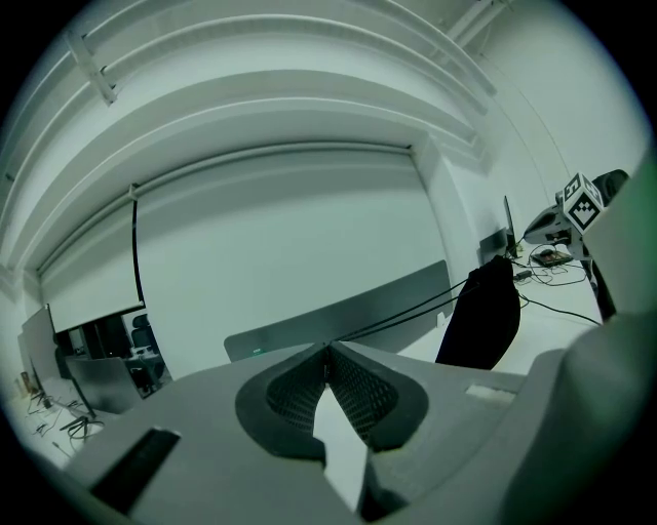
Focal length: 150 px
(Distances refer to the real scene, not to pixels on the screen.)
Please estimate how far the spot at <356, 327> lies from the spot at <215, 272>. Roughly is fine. 59cm.
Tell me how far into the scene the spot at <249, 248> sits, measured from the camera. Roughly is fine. 61cm.
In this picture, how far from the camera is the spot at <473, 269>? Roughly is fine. 76cm.
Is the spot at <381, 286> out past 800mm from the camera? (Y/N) N.
